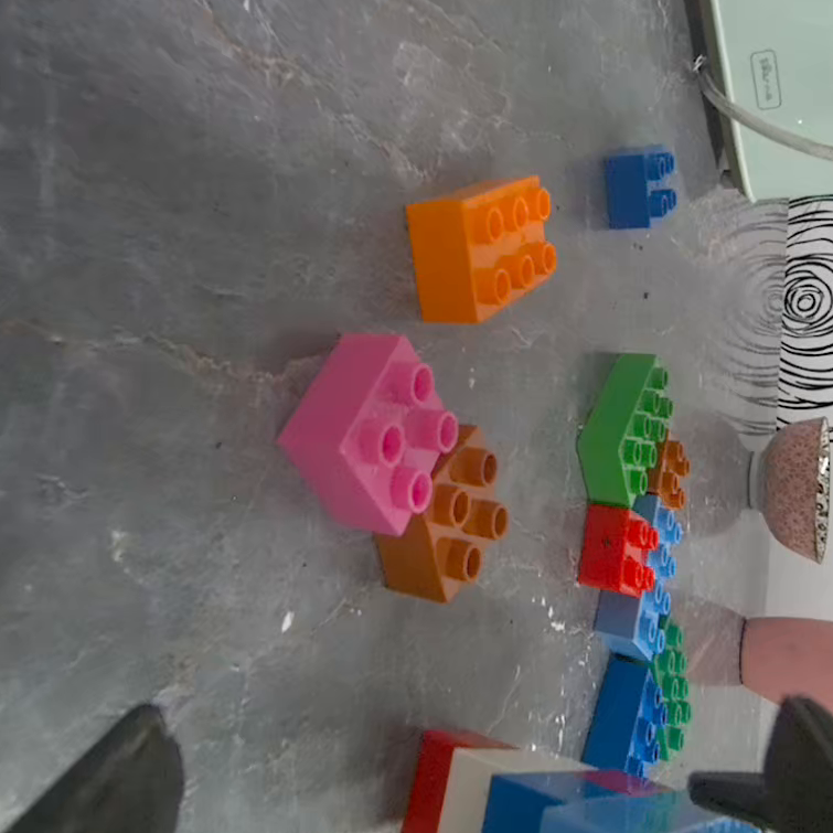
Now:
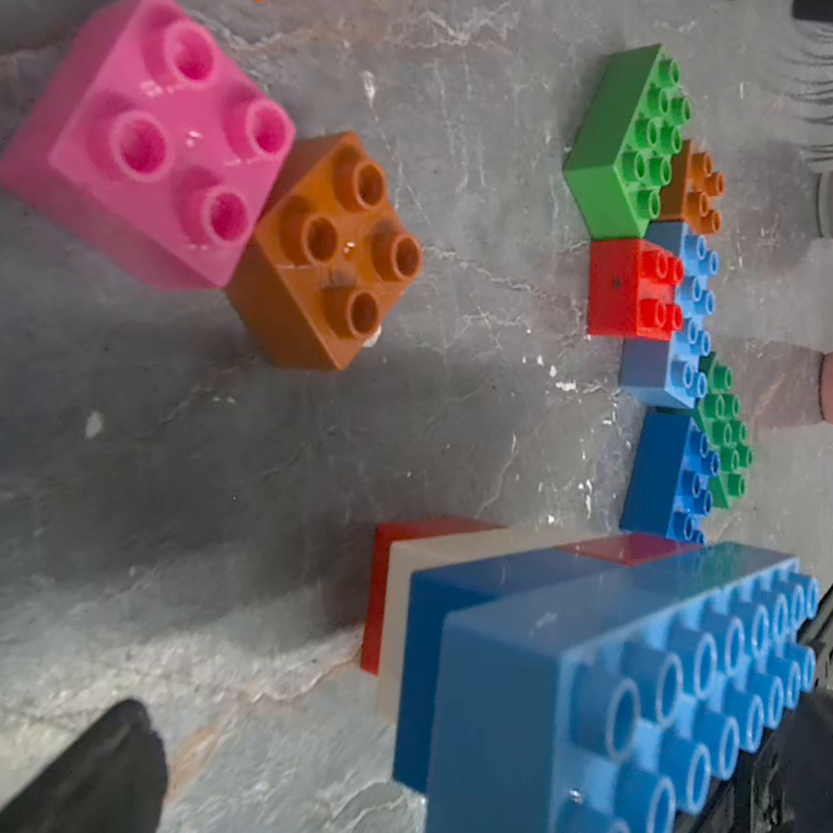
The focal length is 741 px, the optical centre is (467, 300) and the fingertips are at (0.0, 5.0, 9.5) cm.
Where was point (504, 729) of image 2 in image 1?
out of view
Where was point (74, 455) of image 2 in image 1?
[273, 643]
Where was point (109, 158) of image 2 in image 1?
[374, 451]
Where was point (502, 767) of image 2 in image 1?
out of view
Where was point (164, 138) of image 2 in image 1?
[401, 439]
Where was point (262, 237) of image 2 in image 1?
[426, 503]
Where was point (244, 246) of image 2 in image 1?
[419, 510]
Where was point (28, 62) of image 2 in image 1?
[306, 364]
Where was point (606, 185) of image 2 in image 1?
[608, 463]
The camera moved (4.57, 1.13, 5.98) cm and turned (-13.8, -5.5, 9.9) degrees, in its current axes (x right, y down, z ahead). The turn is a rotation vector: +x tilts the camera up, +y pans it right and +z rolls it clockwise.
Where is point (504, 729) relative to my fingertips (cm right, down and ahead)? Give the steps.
In image 1: out of view, so can't triangulate
Depth by eye ≈ 9.4 cm
Right of the camera ≈ 0.5 cm
Down from the camera ≈ 5.1 cm
From the fingertips = (right, down, depth) - fingertips = (0.5, 5.1, 9.4) - (0.0, 5.0, 9.5) = (0.5, 0.1, -0.1) cm
If I closed now, would that point be between the fingertips? yes
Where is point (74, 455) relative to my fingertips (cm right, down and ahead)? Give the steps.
In image 1: (273, 643)
Lens distortion: small
With the camera's turn undone = (273, 643) rotated by (13.8, 5.5, -9.9) degrees = (401, 461)
Shift in x = 401 - 74 = 327 px
Pixels from centre = 401 - 467 = -66 px
Depth = (focal length × move right - pixels from centre × move ahead) / shift = (741 × 4.57 - (-66) × 5.98) / 327 = (3386.37 - (-394.68)) / 327 = 3781.05 / 327 = 11.6 cm
Right of the camera = (x - centre x) × depth / focal length = (74 - 467) × 11.6 / 741 = -6.2 cm
Down from the camera = (y - centre y) × depth / focal length = (455 - 300) × 11.6 / 741 = 2.4 cm
From the fingertips = (right, down, depth) - fingertips = (-6.2, 2.4, 11.6) - (0.0, 5.0, 9.5) = (-6.2, -2.6, 2.1) cm
If I closed now, would that point be between the fingertips? no
